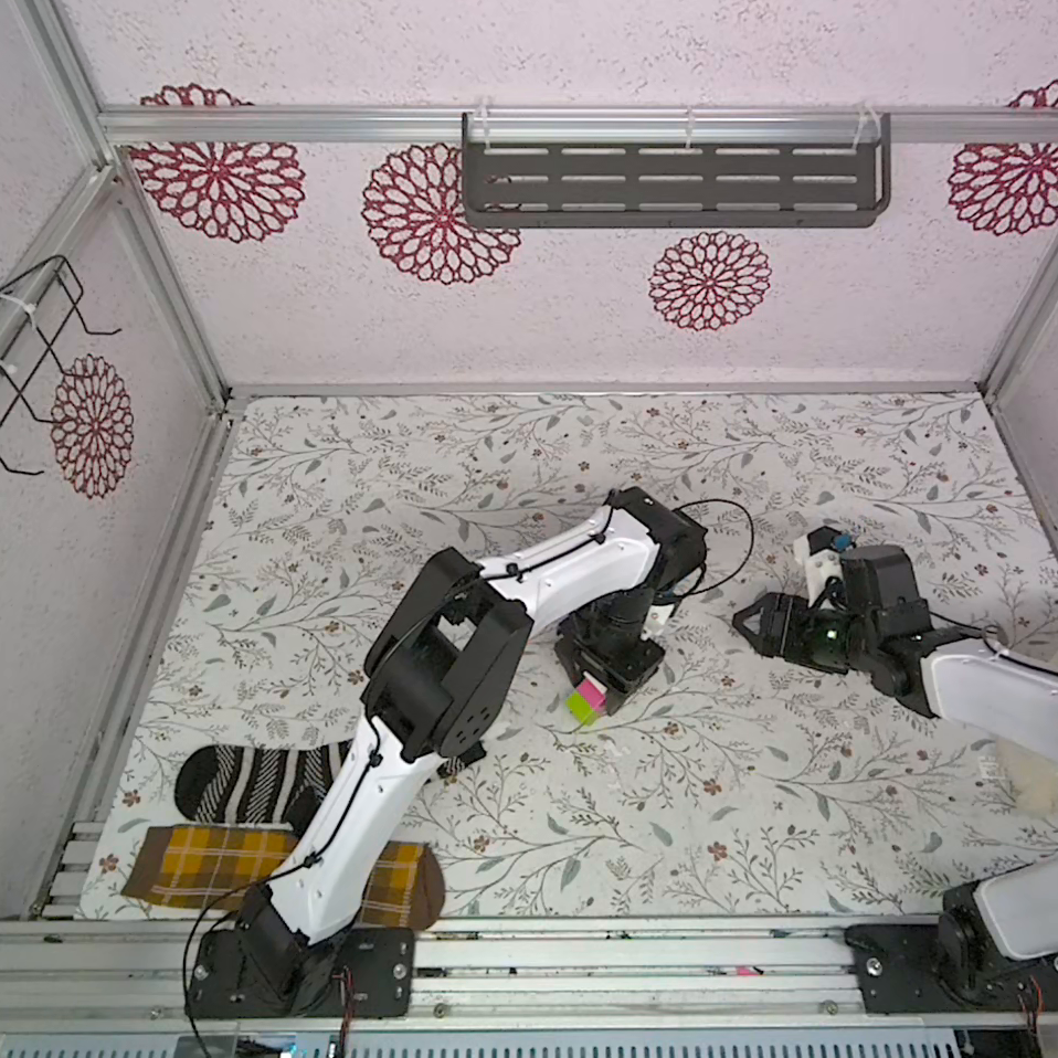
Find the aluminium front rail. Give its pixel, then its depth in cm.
(110, 979), 76.7 cm
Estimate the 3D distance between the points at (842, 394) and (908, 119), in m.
0.420
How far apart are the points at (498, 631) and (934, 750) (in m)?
0.584
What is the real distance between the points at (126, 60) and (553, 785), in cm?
91.4
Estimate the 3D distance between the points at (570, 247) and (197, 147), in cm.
47.2
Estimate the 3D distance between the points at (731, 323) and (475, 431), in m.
0.407
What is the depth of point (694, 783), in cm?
87.3
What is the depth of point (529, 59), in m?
0.907
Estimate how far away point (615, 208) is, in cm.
95.0
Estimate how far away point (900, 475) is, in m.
1.142
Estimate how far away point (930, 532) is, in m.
1.083
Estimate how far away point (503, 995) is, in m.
0.748
